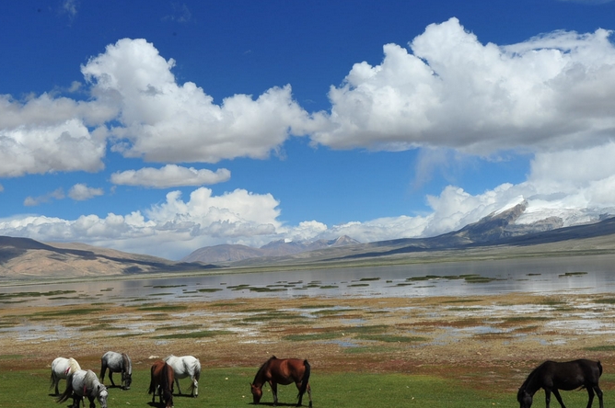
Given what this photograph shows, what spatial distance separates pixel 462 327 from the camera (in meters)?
55.7

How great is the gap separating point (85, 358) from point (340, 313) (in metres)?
37.3

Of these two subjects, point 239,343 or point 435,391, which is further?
point 239,343

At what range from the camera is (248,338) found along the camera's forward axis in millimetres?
54312

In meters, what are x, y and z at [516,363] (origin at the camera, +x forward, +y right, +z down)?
(36.29, 11.60, 8.88)

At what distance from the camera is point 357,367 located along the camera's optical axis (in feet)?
125

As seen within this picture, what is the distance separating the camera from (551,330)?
168 ft

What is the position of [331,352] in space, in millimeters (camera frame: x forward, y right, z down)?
(44635, 1665, 10245)

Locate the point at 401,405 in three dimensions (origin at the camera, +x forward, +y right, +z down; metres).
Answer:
(25.59, 3.69, 7.92)

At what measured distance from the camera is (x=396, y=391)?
1160 inches

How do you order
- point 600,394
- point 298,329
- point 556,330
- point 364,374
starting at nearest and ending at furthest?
point 600,394
point 364,374
point 556,330
point 298,329

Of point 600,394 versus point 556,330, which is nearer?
point 600,394

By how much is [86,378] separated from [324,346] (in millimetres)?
26322

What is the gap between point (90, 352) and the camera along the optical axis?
159ft

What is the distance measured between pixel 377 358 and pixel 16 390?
68.6 feet

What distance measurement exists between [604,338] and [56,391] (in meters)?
36.1

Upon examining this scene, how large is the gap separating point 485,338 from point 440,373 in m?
14.6

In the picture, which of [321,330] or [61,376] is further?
[321,330]

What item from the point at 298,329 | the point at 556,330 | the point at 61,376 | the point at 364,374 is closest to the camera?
the point at 61,376

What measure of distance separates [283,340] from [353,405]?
88.2 ft

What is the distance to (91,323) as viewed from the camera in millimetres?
76444

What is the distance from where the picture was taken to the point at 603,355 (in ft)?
128

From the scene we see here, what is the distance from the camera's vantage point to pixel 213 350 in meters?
47.5
